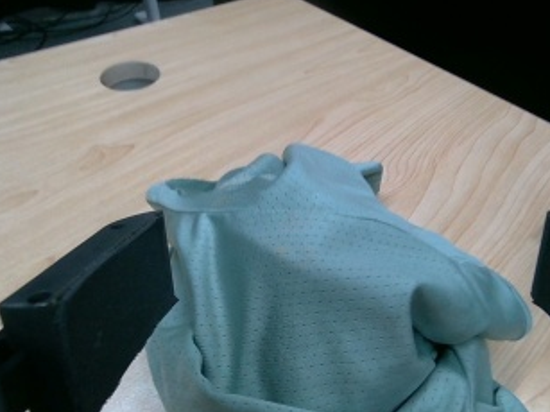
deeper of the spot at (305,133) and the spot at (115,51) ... The spot at (115,51).
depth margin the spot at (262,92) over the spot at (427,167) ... 6.0cm.
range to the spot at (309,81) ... 36.2cm.
